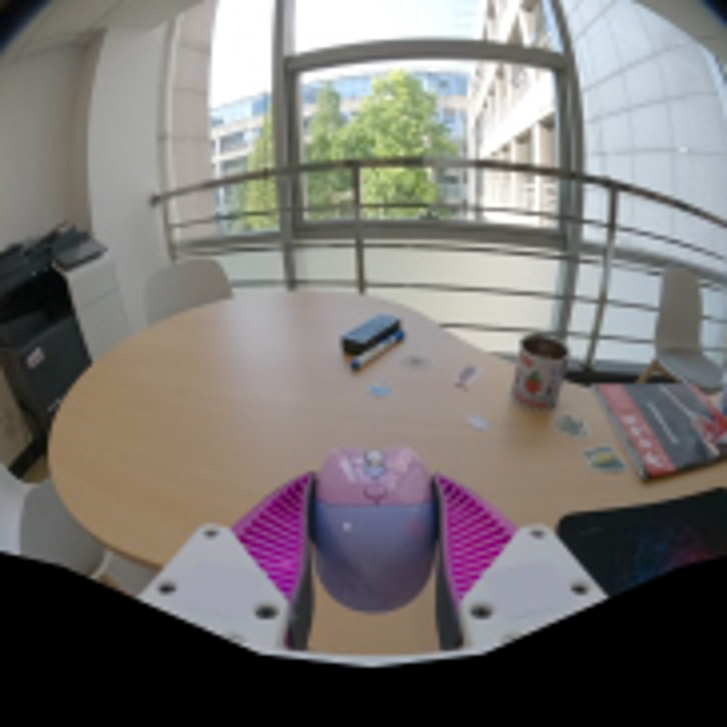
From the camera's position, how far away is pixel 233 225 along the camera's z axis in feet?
6.25

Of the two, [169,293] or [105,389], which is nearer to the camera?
[105,389]

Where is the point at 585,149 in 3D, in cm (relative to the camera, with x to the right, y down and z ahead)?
(109.1, -104.5, 120.6)

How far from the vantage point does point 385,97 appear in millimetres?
1372

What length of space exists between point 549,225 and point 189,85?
246.2 cm

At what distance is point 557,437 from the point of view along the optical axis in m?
0.39

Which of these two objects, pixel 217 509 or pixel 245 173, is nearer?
pixel 217 509

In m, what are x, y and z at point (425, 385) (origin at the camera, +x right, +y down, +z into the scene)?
(0.093, 0.033, 0.518)

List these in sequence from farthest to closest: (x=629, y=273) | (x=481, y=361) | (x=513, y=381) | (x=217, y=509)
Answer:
(x=629, y=273) → (x=481, y=361) → (x=513, y=381) → (x=217, y=509)

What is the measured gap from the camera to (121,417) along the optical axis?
0.46m

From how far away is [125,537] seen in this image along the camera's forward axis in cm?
27.3

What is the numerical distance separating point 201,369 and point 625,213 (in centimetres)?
192.0

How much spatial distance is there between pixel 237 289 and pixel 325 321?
158.4cm

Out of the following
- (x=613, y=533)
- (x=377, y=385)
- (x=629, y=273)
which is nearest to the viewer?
(x=613, y=533)

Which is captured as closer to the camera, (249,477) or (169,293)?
(249,477)

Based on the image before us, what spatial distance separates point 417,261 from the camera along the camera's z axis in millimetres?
1711

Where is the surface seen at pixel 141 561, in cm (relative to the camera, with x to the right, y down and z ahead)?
(-22.7, 20.4, 25.5)

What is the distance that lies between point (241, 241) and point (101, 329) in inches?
40.97

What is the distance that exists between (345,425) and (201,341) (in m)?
0.43

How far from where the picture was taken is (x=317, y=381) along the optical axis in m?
0.54

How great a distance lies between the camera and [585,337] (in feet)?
5.27

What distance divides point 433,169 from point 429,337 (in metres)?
1.22

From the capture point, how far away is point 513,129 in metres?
1.30
